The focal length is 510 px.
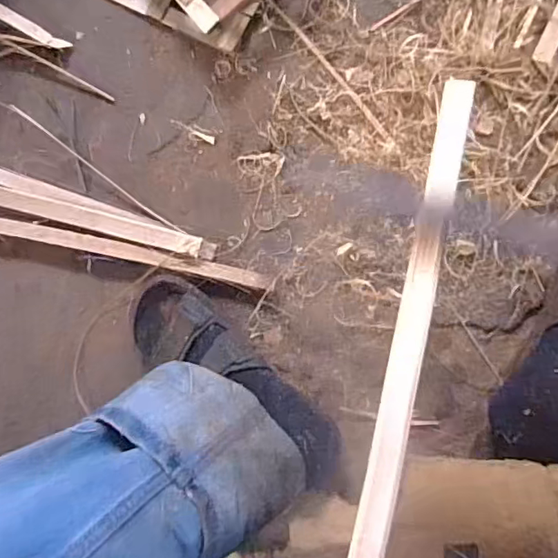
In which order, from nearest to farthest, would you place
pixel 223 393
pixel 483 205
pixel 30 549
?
1. pixel 30 549
2. pixel 223 393
3. pixel 483 205

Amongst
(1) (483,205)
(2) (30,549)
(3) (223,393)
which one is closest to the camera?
(2) (30,549)

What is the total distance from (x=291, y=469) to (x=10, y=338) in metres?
0.39

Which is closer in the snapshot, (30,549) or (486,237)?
(30,549)

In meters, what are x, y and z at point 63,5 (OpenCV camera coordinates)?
(-0.267, -0.339, 0.581)

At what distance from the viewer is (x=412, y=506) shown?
508 millimetres

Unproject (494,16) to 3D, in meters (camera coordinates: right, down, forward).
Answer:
(0.234, -0.293, 0.541)

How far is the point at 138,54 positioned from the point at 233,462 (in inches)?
18.29

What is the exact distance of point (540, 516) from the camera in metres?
0.48

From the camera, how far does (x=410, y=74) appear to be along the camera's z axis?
0.55m

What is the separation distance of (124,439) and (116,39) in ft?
1.52

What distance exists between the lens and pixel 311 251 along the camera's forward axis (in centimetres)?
59.3

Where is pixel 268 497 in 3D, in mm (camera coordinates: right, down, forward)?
(-11, 175, 455)

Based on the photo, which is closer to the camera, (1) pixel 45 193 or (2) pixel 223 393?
(2) pixel 223 393

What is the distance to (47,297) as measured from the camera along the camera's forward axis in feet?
2.03

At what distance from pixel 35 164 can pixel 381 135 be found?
0.41 m

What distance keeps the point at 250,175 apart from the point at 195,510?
0.35 m

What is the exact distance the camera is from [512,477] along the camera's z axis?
0.50 metres

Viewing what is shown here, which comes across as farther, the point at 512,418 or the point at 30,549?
the point at 512,418

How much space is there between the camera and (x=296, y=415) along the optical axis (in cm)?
52.4

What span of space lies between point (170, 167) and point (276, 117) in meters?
0.14

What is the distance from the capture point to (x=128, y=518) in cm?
35.1

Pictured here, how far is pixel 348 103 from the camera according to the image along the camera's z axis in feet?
1.87
